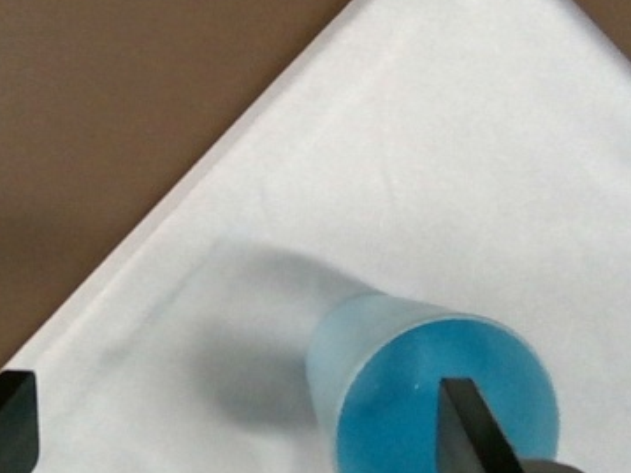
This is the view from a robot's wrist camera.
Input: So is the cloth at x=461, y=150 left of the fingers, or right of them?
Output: right
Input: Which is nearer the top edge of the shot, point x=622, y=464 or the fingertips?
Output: the fingertips
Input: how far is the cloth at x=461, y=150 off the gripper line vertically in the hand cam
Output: 4.9 cm up
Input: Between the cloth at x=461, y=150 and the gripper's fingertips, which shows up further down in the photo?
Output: the gripper's fingertips
